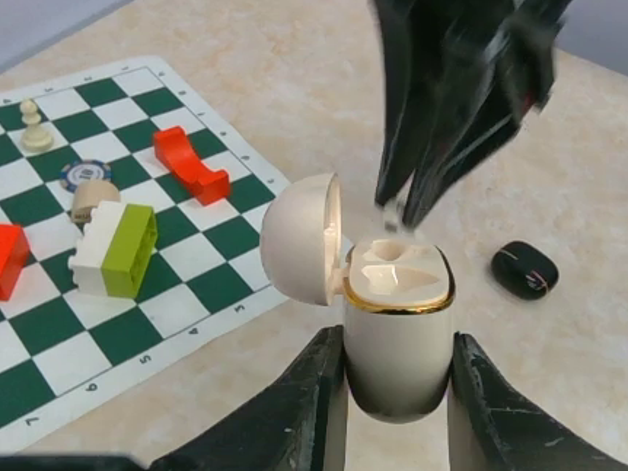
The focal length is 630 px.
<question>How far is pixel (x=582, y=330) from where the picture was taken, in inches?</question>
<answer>18.9 in</answer>
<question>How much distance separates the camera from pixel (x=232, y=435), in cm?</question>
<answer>8.7 cm</answer>
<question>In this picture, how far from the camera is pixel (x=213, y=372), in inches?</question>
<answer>17.1 in</answer>
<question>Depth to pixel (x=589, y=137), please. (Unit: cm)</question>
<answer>65.9 cm</answer>
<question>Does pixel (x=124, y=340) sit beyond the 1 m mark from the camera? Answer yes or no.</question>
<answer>no</answer>
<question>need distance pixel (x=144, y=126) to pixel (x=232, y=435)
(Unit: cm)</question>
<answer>54.8 cm</answer>
